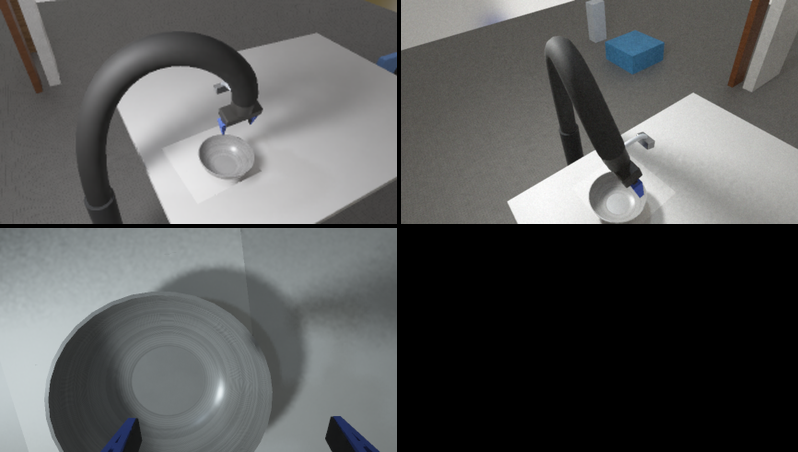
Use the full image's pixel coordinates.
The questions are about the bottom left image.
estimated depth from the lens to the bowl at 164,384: 0.262 m
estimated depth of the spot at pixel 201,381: 0.264 m
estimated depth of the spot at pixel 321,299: 0.261 m
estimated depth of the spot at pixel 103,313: 0.195 m
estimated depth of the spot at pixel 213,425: 0.261 m
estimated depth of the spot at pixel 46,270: 0.238 m
